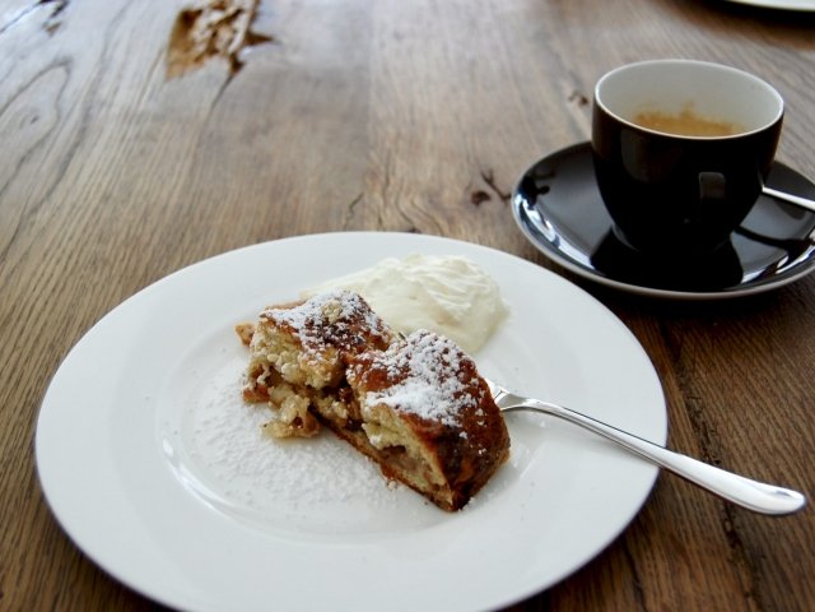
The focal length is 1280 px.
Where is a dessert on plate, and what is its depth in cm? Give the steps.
Location: (377, 393)
Endpoints: (240, 327), (502, 462)
Span in the image = √((502 - 240)² + (462 - 327)²) = 295 px
True span ≈ 11.2 cm
Depth = focal length · true span / span in the image = 1280 · 11.2 / 295 = 48.6 cm
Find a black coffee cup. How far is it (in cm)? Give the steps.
Location: (681, 152)
Endpoints: (643, 251), (715, 65)
Span in the image = √((715 - 643)² + (251 - 65)²) = 199 px
True span ≈ 8.8 cm
Depth = focal length · true span / span in the image = 1280 · 8.8 / 199 = 56.6 cm
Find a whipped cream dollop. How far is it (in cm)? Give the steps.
Location: (429, 297)
Endpoints: (307, 290), (508, 310)
Span in the image = √((508 - 307)² + (310 - 290)²) = 202 px
True span ≈ 8.6 cm
Depth = focal length · true span / span in the image = 1280 · 8.6 / 202 = 54.5 cm
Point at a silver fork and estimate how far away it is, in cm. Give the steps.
Location: (666, 458)
Endpoints: (485, 379), (799, 509)
Span in the image = √((799 - 485)² + (509 - 379)²) = 340 px
True span ≈ 11.8 cm
Depth = focal length · true span / span in the image = 1280 · 11.8 / 340 = 44.4 cm
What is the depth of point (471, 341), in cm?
53.5
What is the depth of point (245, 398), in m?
0.513
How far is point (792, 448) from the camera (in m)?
0.482
